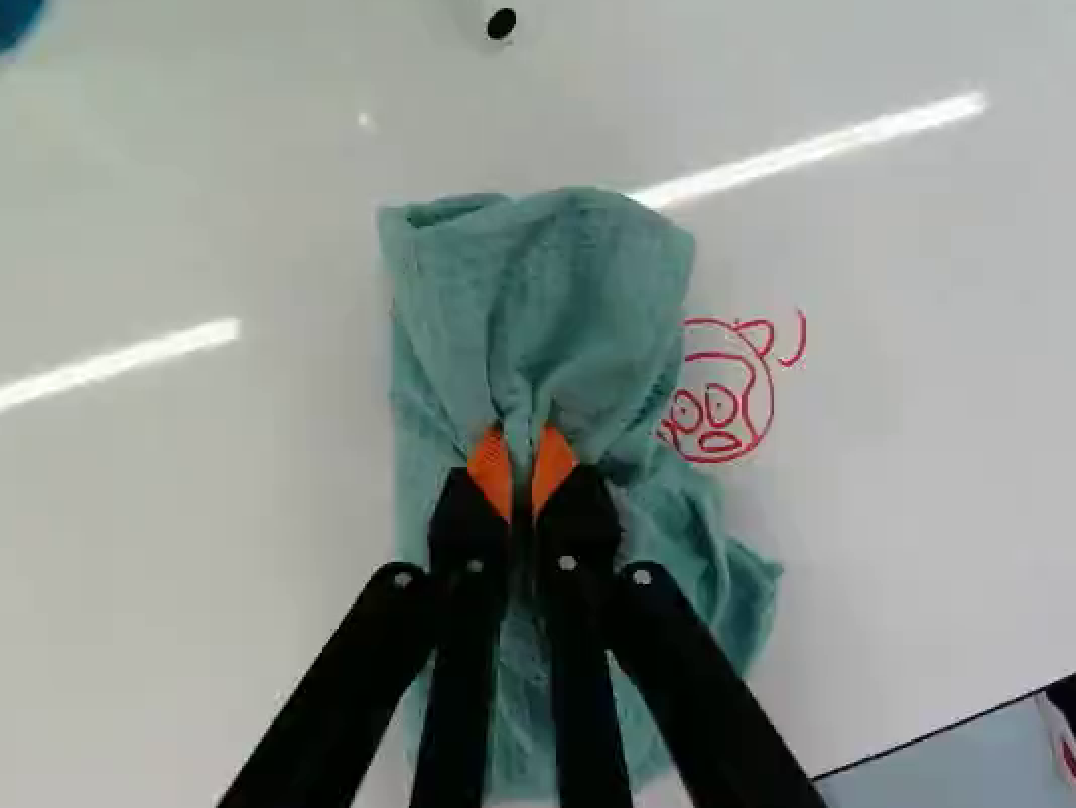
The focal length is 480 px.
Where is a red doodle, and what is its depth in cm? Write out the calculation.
Location: (722, 412)
Opposite edges: (715, 465), (749, 320)
Span in pixels = √((749 − 715)² + (465 − 320)²) = 149 px
Real span ≈ 6.8 cm
Depth = focal length × real span ÷ span in pixels = 480 × 6.8 ÷ 149 = 21.9 cm
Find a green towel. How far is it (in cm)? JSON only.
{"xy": [541, 293], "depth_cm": 15.8}
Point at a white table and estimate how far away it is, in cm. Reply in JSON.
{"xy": [944, 476], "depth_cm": 20.4}
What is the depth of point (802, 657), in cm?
19.7
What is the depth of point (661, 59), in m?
0.24
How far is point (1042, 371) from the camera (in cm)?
20.8
